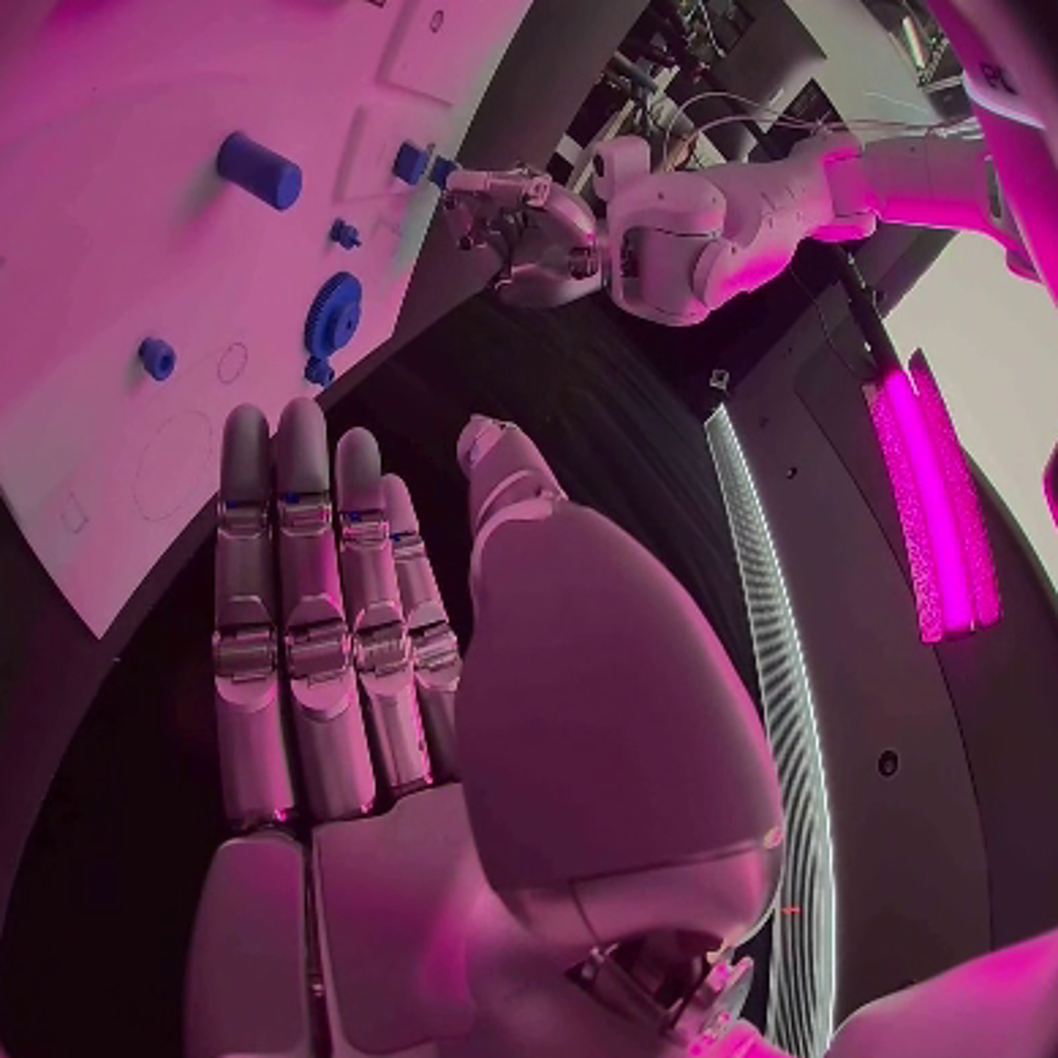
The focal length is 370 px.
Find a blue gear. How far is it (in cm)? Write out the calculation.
Pixel: (333, 314)
Edges: (326, 356), (342, 274)
Span in the image = sqrt((342 - 326)^2 + (356 - 274)^2) = 84 px
Actual span: about 5.4 cm
Depth = focal length * actual span / span in the image = 370 * 5.4 / 84 = 23.8 cm
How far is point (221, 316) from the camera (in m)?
0.15
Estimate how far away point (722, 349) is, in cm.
234.8
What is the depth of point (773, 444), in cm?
179.6
